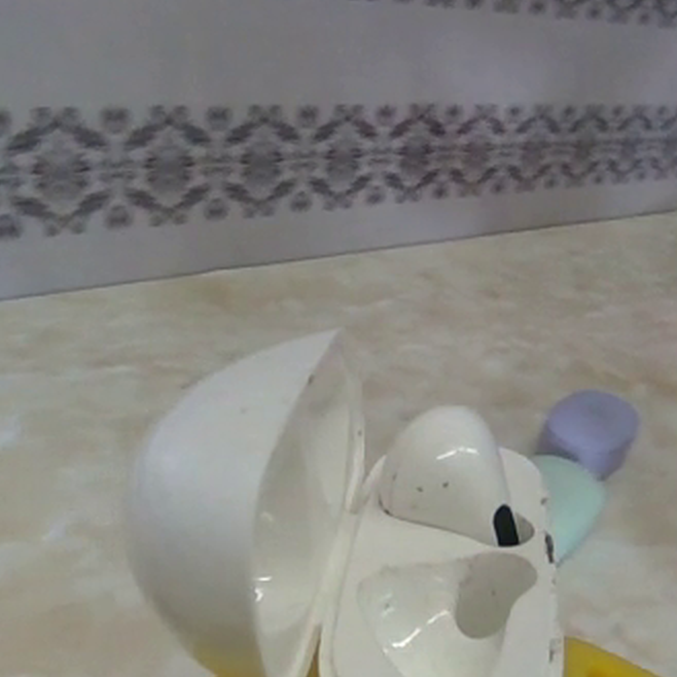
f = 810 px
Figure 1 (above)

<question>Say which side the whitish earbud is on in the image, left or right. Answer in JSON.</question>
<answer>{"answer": "right"}</answer>
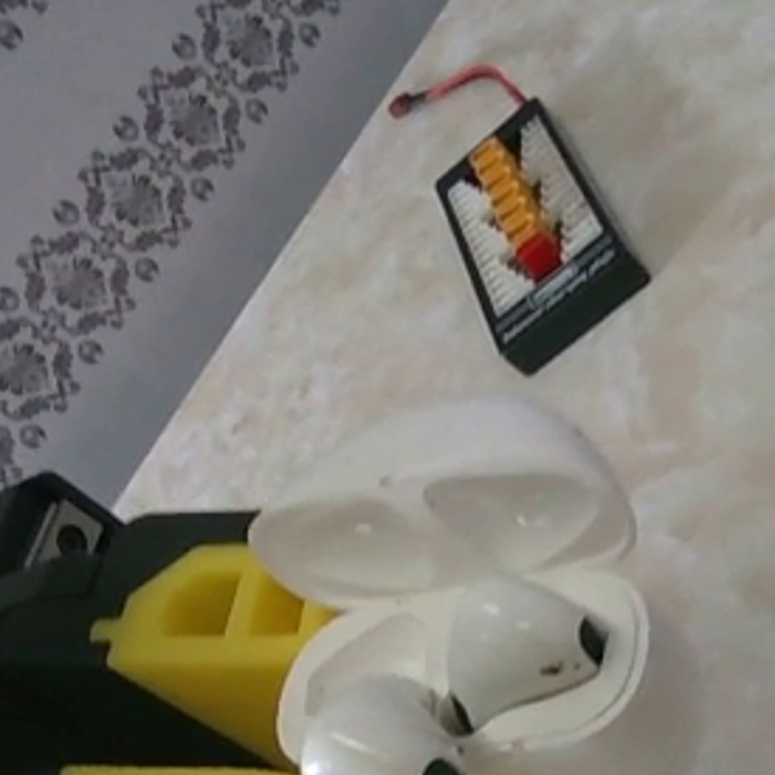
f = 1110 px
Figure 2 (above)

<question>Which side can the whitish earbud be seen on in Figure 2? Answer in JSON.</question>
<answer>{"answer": "right"}</answer>
